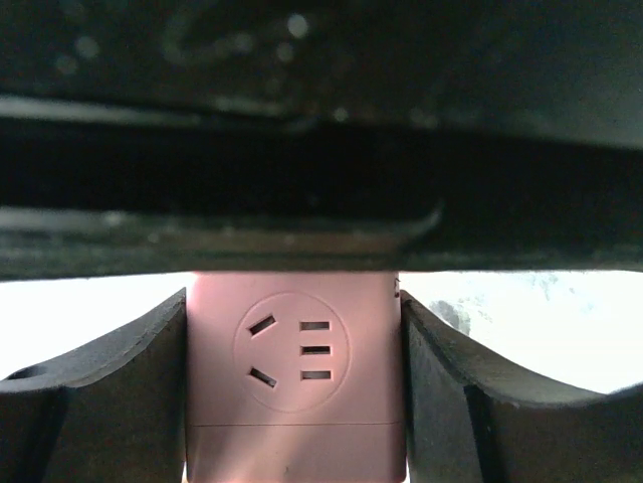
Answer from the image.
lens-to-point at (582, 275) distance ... 23.1 cm
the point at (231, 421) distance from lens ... 10.9 cm
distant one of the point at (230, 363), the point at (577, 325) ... the point at (577, 325)
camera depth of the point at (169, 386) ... 10.2 cm
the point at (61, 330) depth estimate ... 47.5 cm
